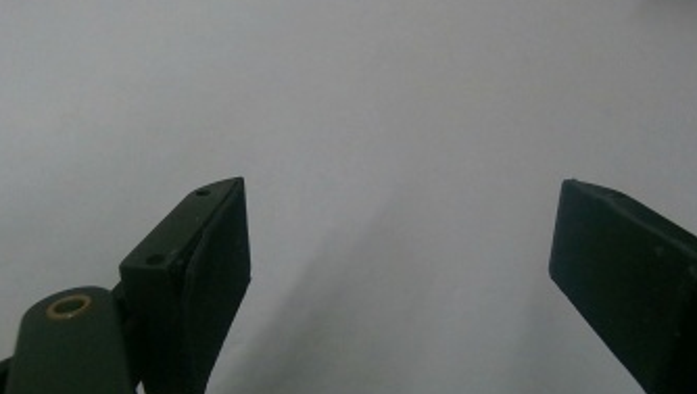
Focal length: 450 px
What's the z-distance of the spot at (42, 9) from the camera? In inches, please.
Roughly 7.3 in.
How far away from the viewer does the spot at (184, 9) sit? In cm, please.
19.5 cm, roughly.
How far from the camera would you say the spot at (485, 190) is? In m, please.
It's 0.165 m away.
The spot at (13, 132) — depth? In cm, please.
Around 15.7 cm.
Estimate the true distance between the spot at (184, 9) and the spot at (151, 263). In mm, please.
I get 161 mm.
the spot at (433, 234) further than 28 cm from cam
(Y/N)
N.
